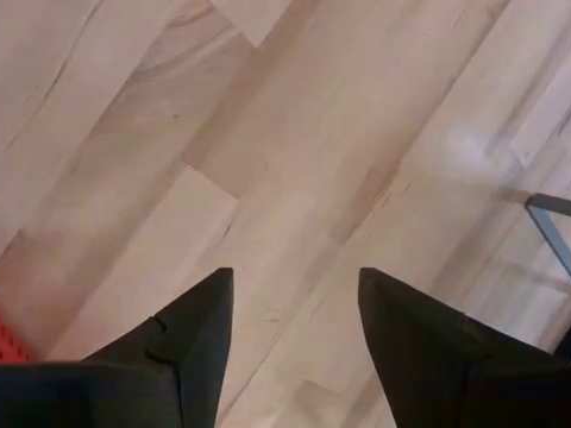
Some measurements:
Along the tool axis, the grey perforated metal stand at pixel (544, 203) sits beyond the tool tip by 26.0 centimetres.
For the fingers to line up with the grey perforated metal stand, the hand should shift 26.1 centimetres to the right.
